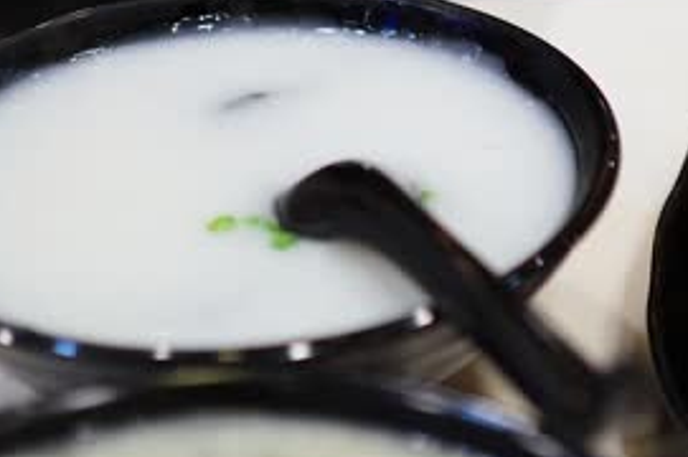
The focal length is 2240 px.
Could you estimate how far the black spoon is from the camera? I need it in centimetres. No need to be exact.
Approximately 50 cm.
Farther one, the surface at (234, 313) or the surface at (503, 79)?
The surface at (503, 79) is more distant.
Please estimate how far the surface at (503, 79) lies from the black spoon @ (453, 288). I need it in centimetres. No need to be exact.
About 14 cm.
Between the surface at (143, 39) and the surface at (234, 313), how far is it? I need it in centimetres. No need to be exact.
The distance is about 15 cm.
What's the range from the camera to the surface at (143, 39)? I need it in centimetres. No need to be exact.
66 cm or so.
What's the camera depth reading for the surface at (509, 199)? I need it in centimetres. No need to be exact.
Approximately 58 cm.
